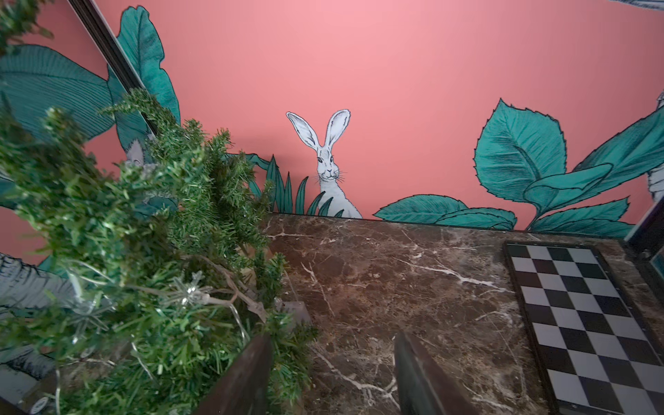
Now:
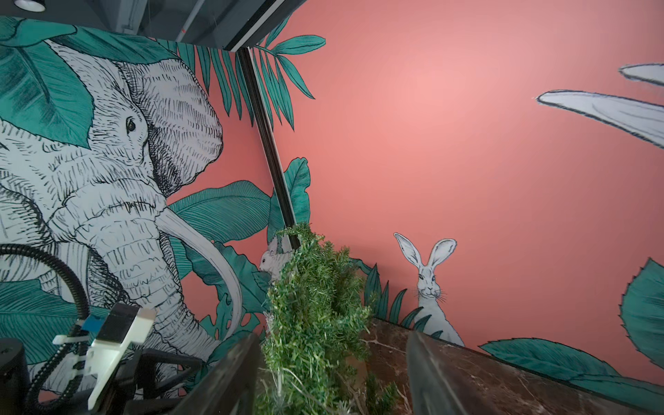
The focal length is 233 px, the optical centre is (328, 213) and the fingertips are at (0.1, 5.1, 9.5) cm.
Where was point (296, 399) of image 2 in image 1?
[121, 297]
